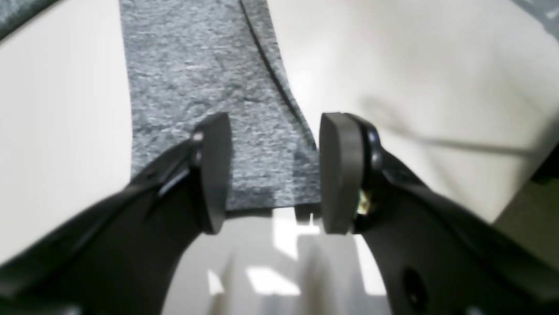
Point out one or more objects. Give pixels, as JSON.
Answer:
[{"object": "sleeve", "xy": [215, 83]}]

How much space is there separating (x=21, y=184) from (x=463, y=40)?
0.307 metres

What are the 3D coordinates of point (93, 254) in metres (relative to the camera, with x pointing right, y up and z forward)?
(-0.037, -0.019, 0.056)

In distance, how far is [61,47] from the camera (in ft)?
0.643

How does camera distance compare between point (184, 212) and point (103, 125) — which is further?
point (103, 125)

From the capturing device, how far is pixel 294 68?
0.642 feet

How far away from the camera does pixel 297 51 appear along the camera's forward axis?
19.9 centimetres

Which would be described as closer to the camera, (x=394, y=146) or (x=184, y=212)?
(x=184, y=212)

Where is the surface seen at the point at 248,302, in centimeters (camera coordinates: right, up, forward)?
(-1.7, -8.1, 15.9)

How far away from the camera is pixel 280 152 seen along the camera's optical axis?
0.594ft

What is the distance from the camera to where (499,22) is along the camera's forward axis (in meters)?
0.203

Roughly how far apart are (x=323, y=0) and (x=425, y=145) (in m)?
0.129

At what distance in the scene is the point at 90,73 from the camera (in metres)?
0.193

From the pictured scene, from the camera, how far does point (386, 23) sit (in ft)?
0.669

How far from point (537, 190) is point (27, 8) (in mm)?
367

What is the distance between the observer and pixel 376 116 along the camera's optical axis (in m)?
0.185

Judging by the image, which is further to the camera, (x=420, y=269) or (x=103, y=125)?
(x=103, y=125)

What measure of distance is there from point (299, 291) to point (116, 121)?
0.157m
